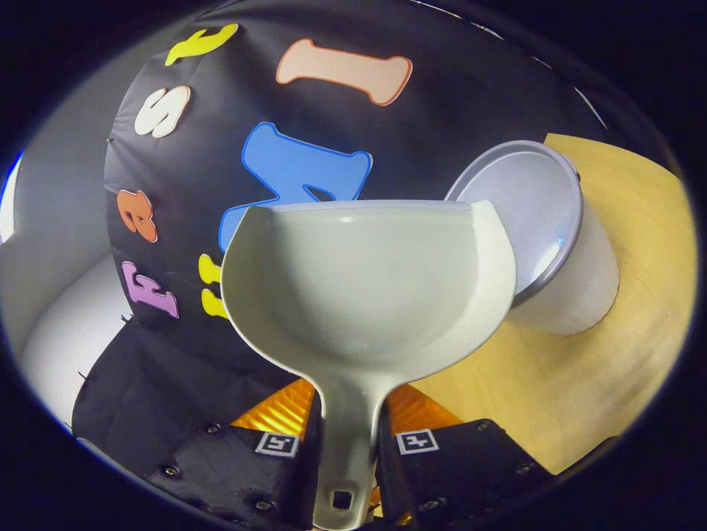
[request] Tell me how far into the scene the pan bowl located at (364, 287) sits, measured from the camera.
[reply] It's about 166 mm away.
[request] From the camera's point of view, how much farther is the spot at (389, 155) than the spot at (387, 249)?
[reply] The spot at (389, 155) is 328 mm farther back.
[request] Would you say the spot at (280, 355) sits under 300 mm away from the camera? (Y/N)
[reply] Y.
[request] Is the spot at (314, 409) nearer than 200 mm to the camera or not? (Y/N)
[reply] Y.
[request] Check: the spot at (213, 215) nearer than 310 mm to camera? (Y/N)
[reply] N.
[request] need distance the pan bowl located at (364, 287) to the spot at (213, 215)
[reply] Best guess: 603 mm.
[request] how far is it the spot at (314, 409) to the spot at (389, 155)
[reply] 560 mm or so.
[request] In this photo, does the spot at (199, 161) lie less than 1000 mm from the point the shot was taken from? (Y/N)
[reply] Y.
